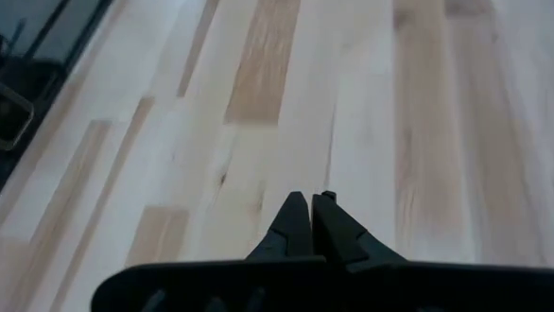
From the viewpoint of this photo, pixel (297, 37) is 11.2 in away.
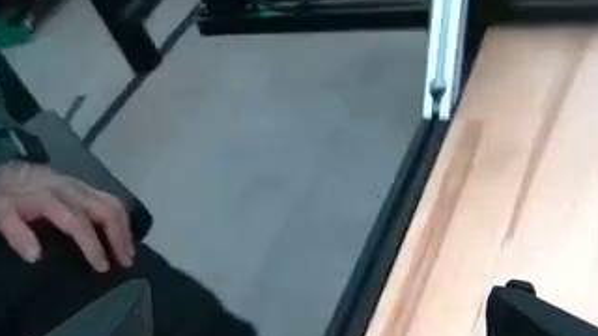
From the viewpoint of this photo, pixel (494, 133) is 16.1 in away.
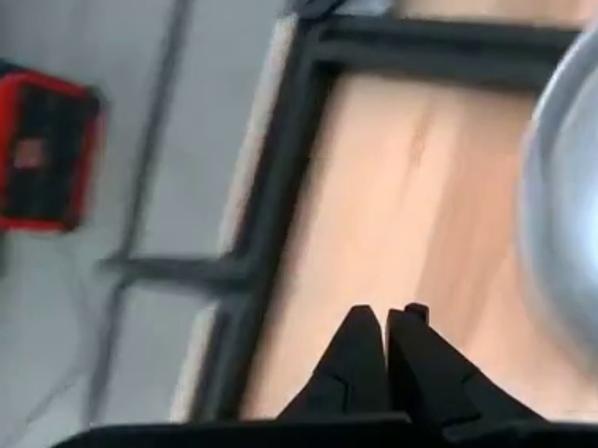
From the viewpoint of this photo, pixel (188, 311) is 60.0 in away.
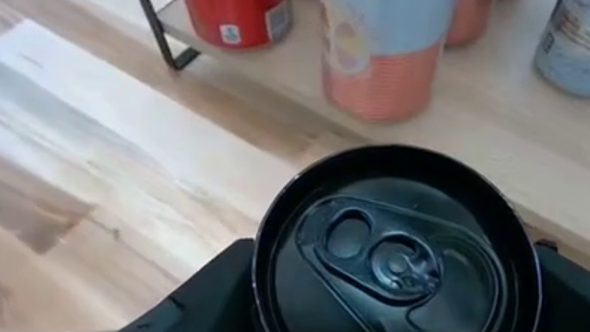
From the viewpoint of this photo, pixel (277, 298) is 3.6 in away.
